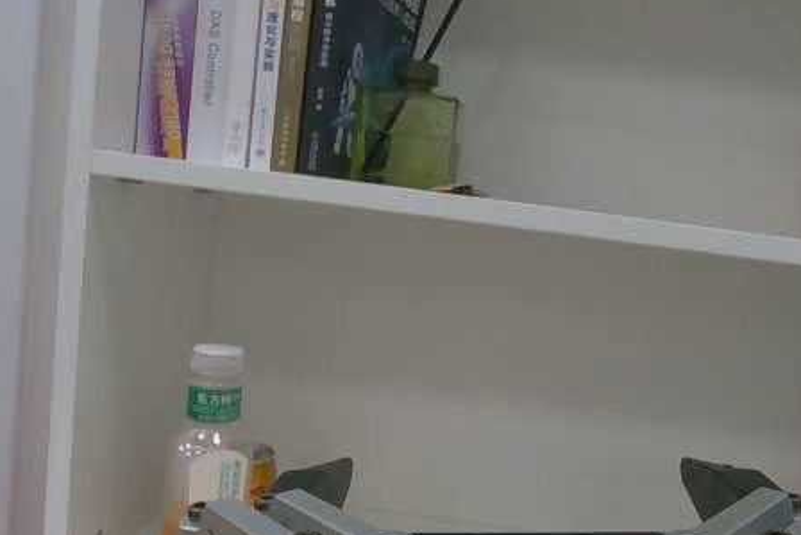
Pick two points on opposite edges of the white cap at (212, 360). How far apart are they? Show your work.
Physical size ~ 3.9 cm
Edge pixels: (192, 360), (244, 360)
Size in the image = 244 - 192 = 52 px
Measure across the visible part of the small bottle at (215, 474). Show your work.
Physical size ~ 6.0 cm
Edge pixels: (169, 470), (247, 478)
Size in the image = sqrt((247 - 169)**2 + (478 - 470)**2) = 78 px
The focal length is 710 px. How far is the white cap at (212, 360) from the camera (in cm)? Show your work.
Distance = focal length * physical size / size in the image = 710 * 3.9 / 52 = 53.2 cm
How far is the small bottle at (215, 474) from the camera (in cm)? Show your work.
Distance = focal length * physical size / size in the image = 710 * 6.0 / 78 = 54.6 cm
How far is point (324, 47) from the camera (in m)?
0.554
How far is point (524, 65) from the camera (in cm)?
73.6
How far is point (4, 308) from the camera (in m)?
0.776
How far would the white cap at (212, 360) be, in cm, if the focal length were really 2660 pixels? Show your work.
Distance = focal length * physical size / size in the image = 2660 * 3.9 / 52 = 199.5 cm
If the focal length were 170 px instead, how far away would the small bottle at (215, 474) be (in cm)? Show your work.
Distance = focal length * physical size / size in the image = 170 * 6.0 / 78 = 13.1 cm
